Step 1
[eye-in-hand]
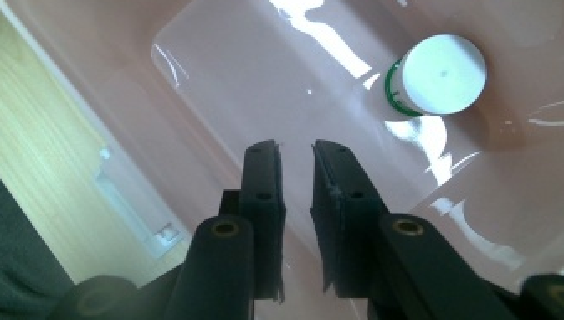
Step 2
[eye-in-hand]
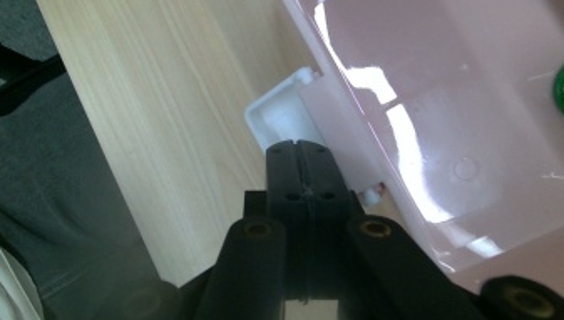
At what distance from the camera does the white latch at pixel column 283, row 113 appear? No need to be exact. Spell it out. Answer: Ten centimetres.
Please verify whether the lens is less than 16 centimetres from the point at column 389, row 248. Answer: Yes.
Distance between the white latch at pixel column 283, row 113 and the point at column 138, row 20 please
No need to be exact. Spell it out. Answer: Eighteen centimetres.
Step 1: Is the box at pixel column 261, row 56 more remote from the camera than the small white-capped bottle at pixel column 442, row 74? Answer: Yes.
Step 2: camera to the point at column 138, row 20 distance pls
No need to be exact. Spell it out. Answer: Twenty-three centimetres.
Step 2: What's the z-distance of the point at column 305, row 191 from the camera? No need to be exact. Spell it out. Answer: Nine centimetres.
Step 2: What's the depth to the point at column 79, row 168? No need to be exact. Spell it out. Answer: Thirty-two centimetres.
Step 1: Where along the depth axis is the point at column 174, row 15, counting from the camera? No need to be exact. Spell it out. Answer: Twenty-five centimetres.
